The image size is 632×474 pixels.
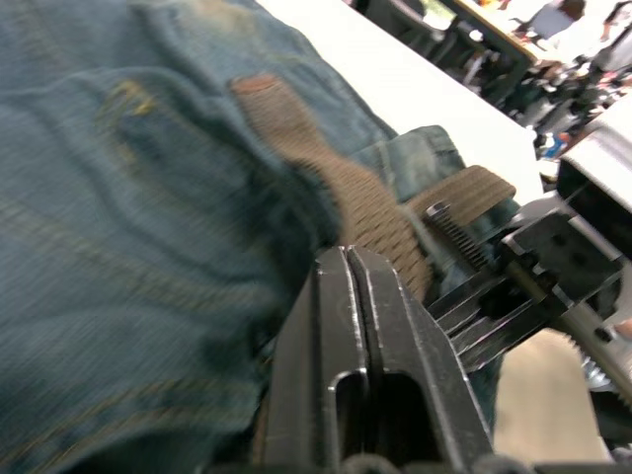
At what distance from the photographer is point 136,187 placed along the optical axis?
16.5 centimetres

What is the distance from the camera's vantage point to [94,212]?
14.8 cm

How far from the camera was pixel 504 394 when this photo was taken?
18.2 cm

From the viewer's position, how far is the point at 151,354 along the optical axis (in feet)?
0.388

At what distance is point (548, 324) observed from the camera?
151 mm

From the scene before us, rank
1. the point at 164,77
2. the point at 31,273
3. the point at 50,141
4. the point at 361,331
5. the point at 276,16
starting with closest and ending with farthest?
the point at 361,331
the point at 31,273
the point at 50,141
the point at 164,77
the point at 276,16

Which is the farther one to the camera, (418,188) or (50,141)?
(418,188)

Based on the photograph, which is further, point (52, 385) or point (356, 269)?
point (52, 385)

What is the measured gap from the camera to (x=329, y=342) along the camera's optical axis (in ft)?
0.202

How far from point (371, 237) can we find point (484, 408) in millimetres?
85

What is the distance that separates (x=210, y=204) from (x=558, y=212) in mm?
147

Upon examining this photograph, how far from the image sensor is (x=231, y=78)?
24.9cm

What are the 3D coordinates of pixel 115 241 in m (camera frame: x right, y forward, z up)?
(-0.076, 0.146, -0.002)

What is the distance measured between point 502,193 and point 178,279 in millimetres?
175

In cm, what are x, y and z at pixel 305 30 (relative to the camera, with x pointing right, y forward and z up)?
(-1.2, 41.4, 22.0)

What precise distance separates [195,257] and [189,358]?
47 millimetres

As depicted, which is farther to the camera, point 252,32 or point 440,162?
point 252,32

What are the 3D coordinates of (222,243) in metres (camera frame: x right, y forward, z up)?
(-0.041, 0.169, -0.003)

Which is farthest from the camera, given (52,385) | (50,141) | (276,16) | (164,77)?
(276,16)

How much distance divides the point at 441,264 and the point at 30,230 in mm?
153

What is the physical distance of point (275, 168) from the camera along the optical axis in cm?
18.1

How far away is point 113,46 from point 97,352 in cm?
17.6

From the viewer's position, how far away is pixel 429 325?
2.63 inches
